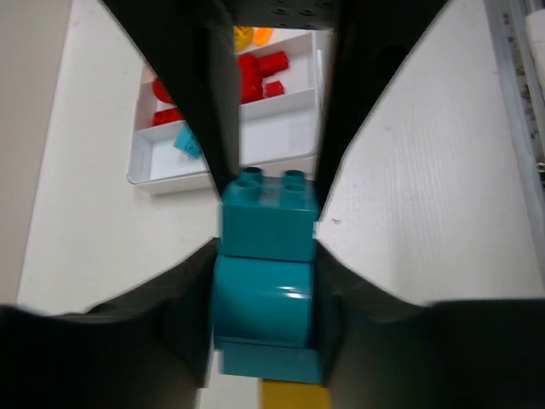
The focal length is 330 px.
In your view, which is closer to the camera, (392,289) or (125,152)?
(392,289)

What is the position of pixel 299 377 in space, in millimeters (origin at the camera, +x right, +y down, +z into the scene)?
(9, 62, 122)

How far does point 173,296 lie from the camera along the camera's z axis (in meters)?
0.085

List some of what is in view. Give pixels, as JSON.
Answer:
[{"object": "small teal lego", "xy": [188, 141]}]

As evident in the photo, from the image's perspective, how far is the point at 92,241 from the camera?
1.625ft

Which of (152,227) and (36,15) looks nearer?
(152,227)

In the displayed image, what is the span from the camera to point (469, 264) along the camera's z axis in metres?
0.316

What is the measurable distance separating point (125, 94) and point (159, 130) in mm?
148

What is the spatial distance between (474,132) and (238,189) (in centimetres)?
32.7

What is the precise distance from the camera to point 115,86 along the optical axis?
56.2 centimetres

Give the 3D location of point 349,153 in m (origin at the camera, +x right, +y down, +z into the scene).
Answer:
(0.086, -0.064, 0.386)

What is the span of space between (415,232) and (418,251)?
2.0 cm

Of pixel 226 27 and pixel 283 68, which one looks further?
pixel 283 68

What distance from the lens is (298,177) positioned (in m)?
0.127

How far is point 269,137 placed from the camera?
1.382ft

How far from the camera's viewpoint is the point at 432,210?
339mm

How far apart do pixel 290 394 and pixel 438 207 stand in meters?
0.276

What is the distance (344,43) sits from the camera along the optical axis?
0.268ft
